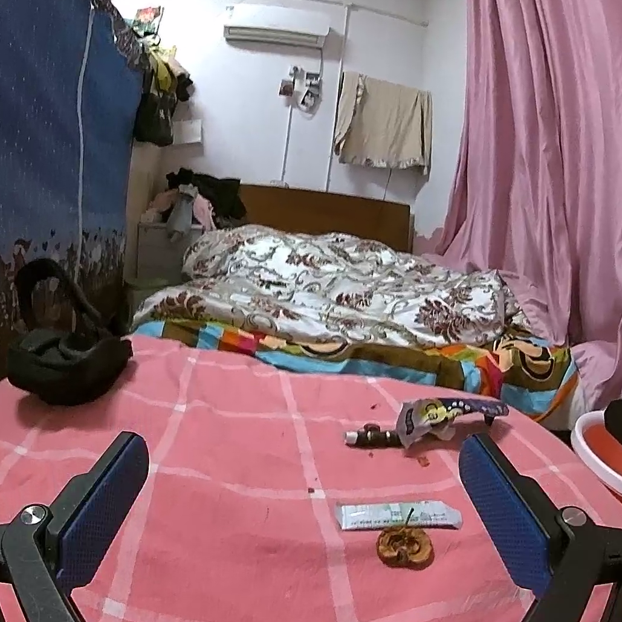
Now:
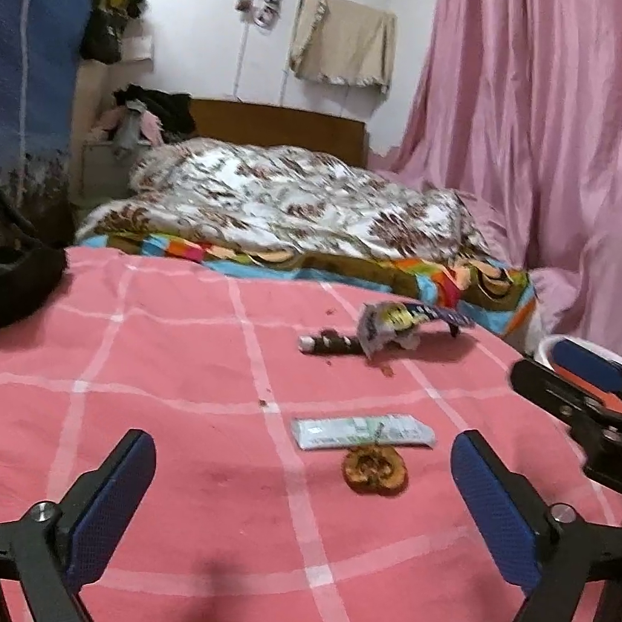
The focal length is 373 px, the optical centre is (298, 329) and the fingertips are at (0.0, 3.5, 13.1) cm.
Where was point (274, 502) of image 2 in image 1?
[316, 572]
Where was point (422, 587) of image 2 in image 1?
out of view
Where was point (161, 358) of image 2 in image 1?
[221, 447]
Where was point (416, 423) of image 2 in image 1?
[445, 507]
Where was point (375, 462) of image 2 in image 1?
[405, 540]
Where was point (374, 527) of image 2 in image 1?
[400, 594]
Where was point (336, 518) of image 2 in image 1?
[369, 586]
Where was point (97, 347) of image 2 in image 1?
[162, 433]
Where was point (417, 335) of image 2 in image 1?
[453, 426]
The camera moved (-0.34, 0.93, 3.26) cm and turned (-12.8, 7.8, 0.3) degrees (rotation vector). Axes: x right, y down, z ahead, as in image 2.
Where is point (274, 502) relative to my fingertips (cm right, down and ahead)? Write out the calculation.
In image 1: (316, 572)
Lens distortion: too large to triangulate
Depth by eye ≈ 14.6 cm
Right of the camera ≈ -1.0 cm
Down from the camera ≈ 7.3 cm
Offset = (right, down, depth) - fingertips = (-1.0, 7.3, 14.6) - (0.0, 3.5, 13.1) = (-1.0, 3.8, 1.5) cm
If I closed now, would that point be between the fingertips? no
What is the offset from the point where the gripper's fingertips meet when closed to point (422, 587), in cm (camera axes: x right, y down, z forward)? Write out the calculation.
In image 1: out of view, so can't triangulate
Depth by eye ≈ 11.4 cm
Right of the camera ≈ 4.8 cm
Down from the camera ≈ 10.1 cm
Offset = (right, down, depth) - fingertips = (4.8, 10.1, 11.4) - (0.0, 3.5, 13.1) = (4.8, 6.6, -1.7) cm
If I closed now, would that point be between the fingertips? no
